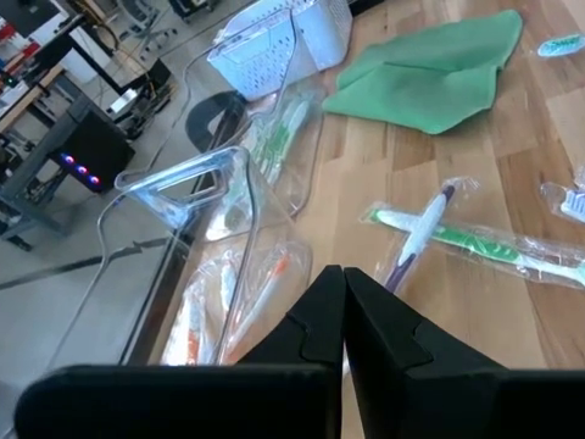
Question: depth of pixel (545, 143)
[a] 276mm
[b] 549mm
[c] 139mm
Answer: [a]

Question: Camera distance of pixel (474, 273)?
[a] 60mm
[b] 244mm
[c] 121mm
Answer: [b]

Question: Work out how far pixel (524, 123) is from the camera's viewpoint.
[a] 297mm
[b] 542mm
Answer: [a]

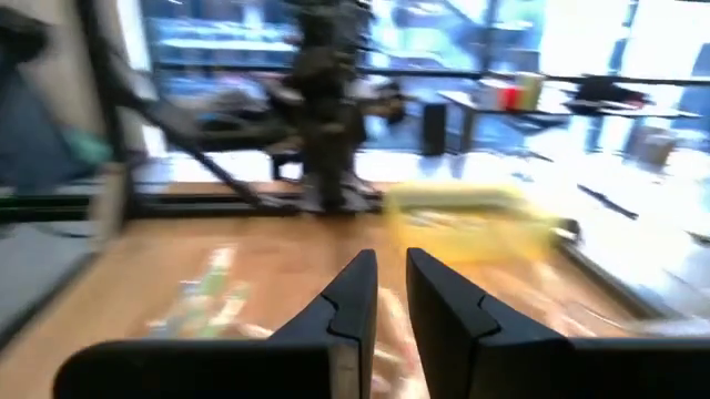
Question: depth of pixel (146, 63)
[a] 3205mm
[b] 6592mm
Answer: [a]

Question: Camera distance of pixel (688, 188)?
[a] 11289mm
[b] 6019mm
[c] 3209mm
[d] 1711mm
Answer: [c]

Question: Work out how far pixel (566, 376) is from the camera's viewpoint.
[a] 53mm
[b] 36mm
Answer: [b]

